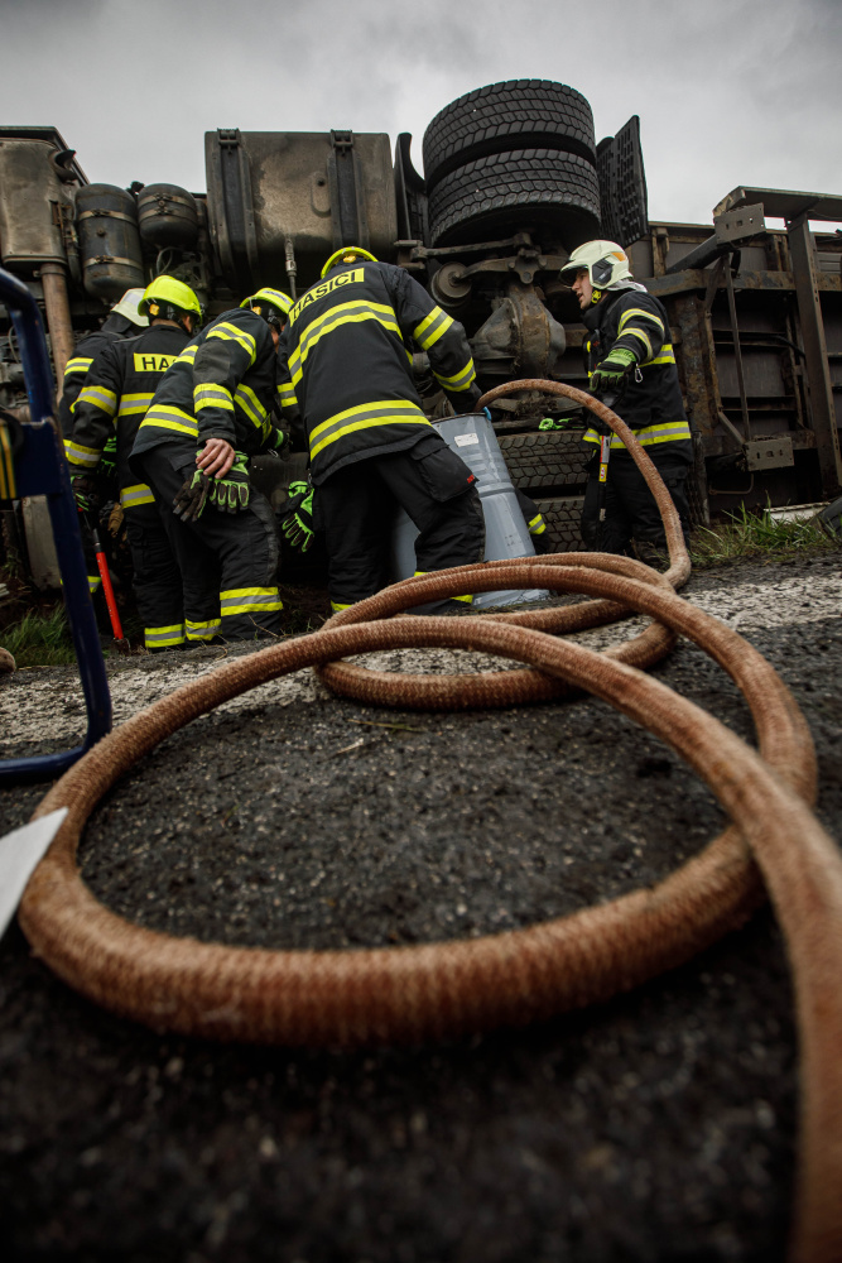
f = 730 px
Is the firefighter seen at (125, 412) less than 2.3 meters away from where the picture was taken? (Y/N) N
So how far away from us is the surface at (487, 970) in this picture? 1.00 meters
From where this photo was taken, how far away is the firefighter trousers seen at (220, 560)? 3.16 meters
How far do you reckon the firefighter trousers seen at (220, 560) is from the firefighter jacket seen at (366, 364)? 1.04 meters
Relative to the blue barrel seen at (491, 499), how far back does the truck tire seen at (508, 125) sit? 0.74 meters
